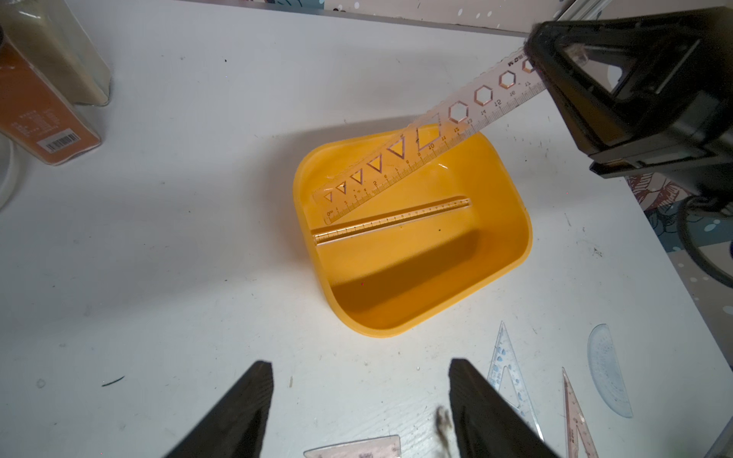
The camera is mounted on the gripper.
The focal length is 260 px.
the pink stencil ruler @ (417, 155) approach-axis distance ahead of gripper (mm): 135
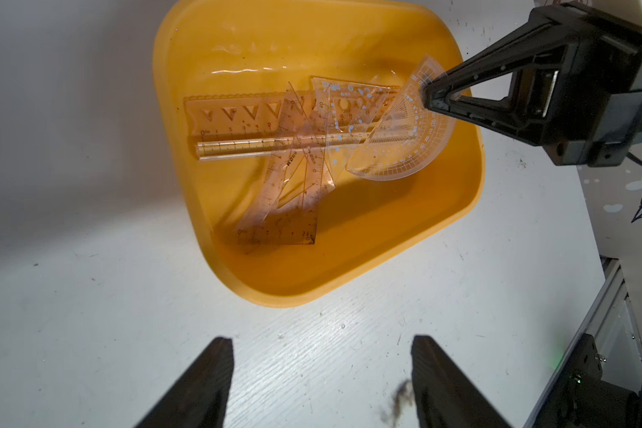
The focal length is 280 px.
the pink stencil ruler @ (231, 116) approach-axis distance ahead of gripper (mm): 139
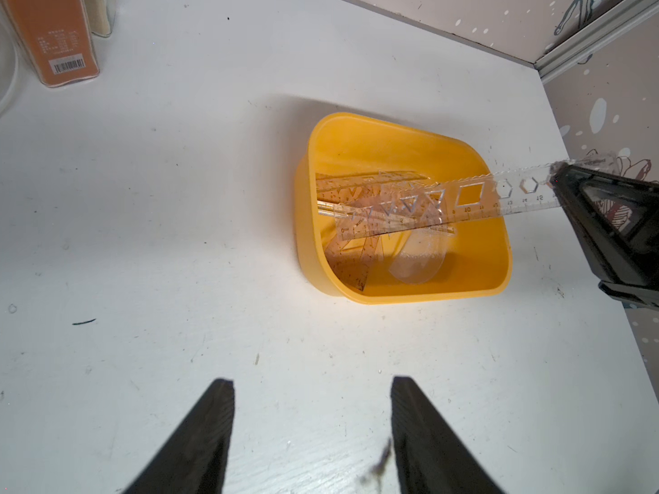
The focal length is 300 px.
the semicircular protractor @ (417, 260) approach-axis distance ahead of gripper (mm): 232
